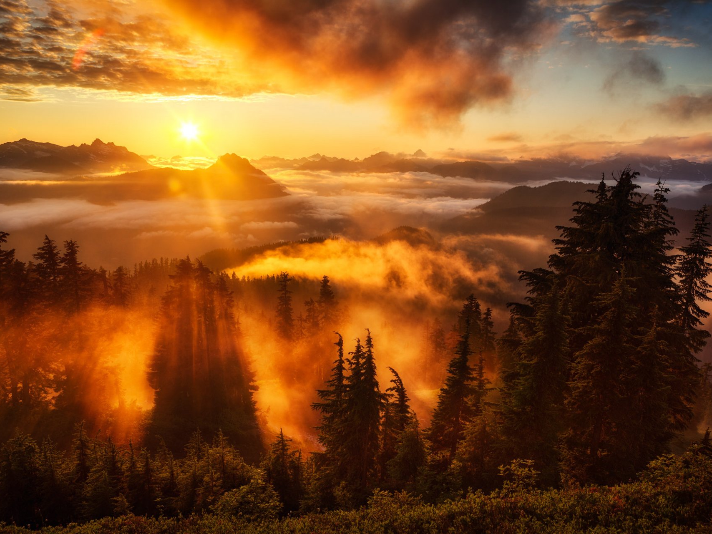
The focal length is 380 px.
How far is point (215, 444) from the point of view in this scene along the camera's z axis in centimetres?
2122

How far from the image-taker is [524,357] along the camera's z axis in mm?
19172

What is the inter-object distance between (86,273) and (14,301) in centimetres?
577

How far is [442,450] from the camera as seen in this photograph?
77.5 ft

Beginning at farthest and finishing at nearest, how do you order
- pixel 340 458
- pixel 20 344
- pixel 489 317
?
pixel 489 317 > pixel 20 344 > pixel 340 458

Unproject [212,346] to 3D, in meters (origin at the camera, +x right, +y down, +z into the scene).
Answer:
(-16.19, 9.04, 43.70)

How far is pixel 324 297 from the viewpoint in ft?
204

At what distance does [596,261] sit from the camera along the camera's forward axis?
19704 mm

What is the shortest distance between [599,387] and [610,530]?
28.3 feet

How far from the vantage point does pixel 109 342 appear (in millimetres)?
37358

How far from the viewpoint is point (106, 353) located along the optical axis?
36.7 meters

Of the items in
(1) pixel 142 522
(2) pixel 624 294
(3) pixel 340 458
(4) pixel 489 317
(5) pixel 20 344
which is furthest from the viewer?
(4) pixel 489 317

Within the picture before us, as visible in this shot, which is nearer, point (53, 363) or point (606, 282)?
point (606, 282)

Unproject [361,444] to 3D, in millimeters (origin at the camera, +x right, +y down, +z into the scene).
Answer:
(304, 9563, 20553)

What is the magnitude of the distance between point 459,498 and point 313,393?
50069mm

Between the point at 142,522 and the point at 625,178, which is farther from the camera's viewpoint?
the point at 625,178

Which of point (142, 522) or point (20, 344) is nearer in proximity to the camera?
point (142, 522)

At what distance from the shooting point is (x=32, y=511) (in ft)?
54.1

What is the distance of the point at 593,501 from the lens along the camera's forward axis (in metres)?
12.7

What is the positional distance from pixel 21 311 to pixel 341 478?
29.4 m

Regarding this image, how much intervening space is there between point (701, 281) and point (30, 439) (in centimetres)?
4239

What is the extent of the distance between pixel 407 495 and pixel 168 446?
92.8ft

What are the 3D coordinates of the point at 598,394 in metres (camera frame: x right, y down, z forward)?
(11.58, 6.11, 18.07)
